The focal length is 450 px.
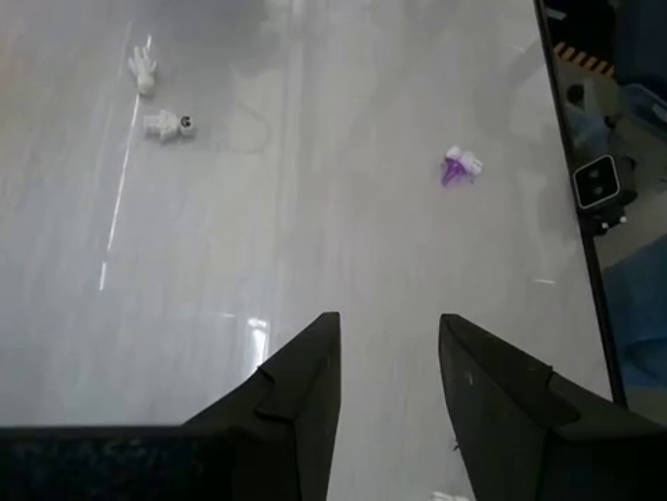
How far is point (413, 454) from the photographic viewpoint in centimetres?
31.0

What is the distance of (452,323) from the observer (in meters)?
0.10

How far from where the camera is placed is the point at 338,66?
1.302ft

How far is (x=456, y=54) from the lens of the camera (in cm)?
45.3

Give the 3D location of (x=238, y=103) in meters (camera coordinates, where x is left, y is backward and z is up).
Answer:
(0.073, -0.351, 0.113)

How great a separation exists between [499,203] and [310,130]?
0.18 meters

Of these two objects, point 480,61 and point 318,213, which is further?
point 480,61

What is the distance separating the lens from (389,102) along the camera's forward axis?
1.320 ft

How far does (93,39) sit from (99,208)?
131 mm

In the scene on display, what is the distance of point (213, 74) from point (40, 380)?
0.791 feet

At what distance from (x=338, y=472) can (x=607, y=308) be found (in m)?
0.31

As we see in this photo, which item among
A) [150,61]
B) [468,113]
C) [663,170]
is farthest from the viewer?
[663,170]

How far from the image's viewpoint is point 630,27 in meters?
1.17

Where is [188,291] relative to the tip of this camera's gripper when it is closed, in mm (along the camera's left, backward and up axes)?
(109, -187, -6)

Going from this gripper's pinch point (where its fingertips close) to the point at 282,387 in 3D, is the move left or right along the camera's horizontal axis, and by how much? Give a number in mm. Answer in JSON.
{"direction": "left", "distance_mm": 22}

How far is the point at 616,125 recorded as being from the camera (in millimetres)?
1525

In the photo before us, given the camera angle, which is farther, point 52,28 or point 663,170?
point 663,170

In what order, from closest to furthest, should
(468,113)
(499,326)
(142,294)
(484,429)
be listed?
(484,429) → (142,294) → (499,326) → (468,113)

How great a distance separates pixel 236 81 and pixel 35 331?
22.4 cm

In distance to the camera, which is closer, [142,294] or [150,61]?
[142,294]

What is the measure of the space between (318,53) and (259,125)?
97 mm

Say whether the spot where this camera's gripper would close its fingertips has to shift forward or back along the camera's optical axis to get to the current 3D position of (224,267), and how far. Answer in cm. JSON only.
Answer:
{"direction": "forward", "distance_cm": 19.9}

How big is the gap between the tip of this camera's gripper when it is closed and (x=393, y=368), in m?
0.23

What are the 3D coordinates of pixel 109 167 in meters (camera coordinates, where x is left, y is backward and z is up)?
(0.149, -0.305, 0.055)

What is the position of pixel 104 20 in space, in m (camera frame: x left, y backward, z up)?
(0.168, -0.337, 0.169)

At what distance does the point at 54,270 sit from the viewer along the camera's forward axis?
27.5 cm

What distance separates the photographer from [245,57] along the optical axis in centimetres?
36.7
